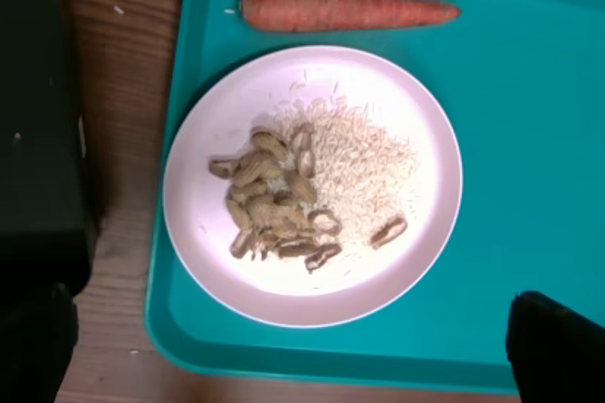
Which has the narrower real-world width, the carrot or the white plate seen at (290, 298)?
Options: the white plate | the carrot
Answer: the carrot
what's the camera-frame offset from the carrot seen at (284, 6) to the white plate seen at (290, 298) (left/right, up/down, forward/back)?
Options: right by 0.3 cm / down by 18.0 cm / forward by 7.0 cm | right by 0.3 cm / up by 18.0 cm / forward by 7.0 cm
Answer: right by 0.3 cm / down by 18.0 cm / forward by 7.0 cm
